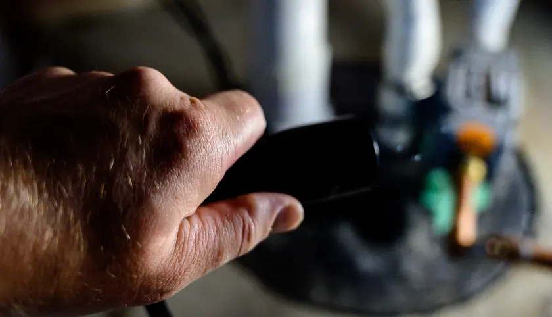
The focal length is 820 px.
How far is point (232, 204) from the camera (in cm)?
40.7
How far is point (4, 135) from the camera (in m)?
0.368
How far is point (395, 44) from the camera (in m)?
0.620
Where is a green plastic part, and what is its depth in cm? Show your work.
Pixel: (447, 199)
Edge pixels: (420, 198), (490, 200)
Size in the image = sqrt((490 - 420)^2 + (200 - 198)^2) = 70 px
Physical size: about 5.3 cm
Distance = focal length * physical size / size in the image = 820 * 5.3 / 70 = 62.1 cm
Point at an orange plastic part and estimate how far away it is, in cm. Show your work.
Pixel: (476, 139)
Edge pixels: (457, 133), (495, 145)
Size in the image = sqrt((495 - 457)^2 + (145 - 133)^2) = 40 px
Physical size: about 3.0 cm
Distance = focal length * physical size / size in the image = 820 * 3.0 / 40 = 61.5 cm
